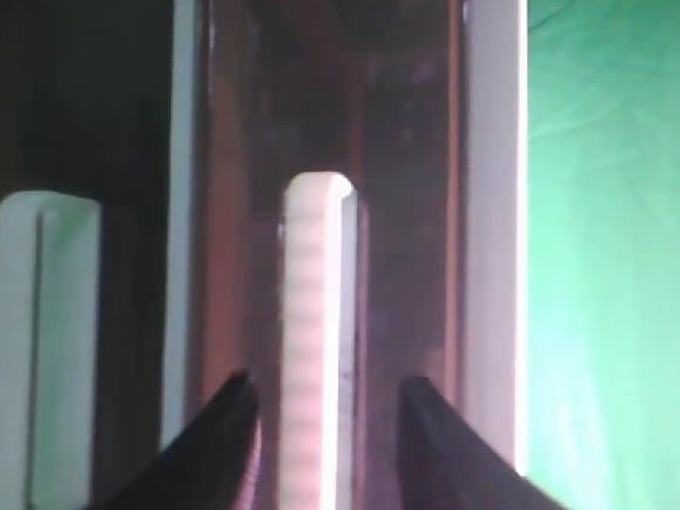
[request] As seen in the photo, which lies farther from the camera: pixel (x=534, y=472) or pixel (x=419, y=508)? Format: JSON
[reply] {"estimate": "pixel (x=534, y=472)"}
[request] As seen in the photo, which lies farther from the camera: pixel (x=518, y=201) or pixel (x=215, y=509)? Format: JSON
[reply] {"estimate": "pixel (x=518, y=201)"}
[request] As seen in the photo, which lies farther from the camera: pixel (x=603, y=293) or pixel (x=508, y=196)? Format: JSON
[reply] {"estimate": "pixel (x=603, y=293)"}
